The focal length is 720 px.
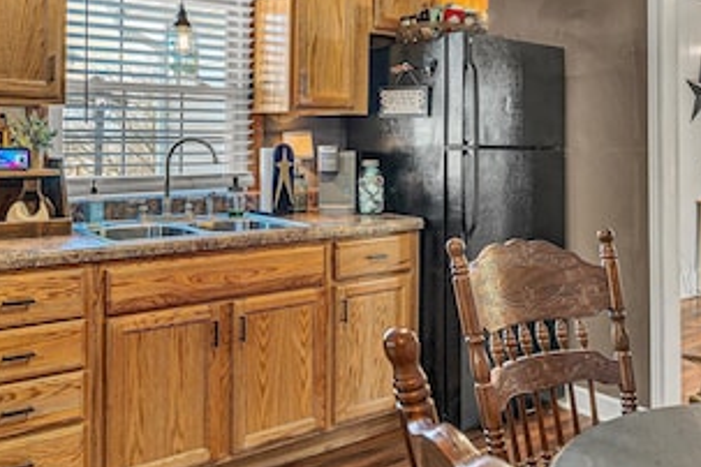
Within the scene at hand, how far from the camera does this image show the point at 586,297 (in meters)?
1.70

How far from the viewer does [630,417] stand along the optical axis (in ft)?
4.60

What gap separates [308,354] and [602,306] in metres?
1.50

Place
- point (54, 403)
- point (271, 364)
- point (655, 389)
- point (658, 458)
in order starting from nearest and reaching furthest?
point (658, 458), point (54, 403), point (271, 364), point (655, 389)

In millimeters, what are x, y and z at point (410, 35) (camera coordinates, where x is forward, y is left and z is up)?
(3394, -282, 950)

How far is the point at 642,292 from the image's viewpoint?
3.36 m

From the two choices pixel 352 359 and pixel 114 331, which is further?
pixel 352 359

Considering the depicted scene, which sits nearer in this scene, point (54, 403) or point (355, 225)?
point (54, 403)

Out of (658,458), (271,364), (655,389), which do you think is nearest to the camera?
(658,458)

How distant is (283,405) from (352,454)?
0.43 metres

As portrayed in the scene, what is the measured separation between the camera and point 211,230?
9.74ft

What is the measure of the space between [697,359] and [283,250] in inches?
121

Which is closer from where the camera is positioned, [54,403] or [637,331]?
[54,403]

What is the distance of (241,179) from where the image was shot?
11.1 feet

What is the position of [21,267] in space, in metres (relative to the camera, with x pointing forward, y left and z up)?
(2.17, 1.01, -0.10)

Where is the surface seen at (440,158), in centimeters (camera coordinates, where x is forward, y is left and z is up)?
(319, -38, 34)

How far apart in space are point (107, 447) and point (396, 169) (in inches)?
68.0

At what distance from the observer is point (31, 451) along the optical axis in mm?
2279

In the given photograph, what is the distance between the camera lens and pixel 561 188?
3.60m

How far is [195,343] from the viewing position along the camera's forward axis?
8.57 ft

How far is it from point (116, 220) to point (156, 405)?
0.82 m

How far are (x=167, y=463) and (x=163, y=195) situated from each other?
112cm

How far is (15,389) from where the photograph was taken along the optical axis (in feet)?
7.26
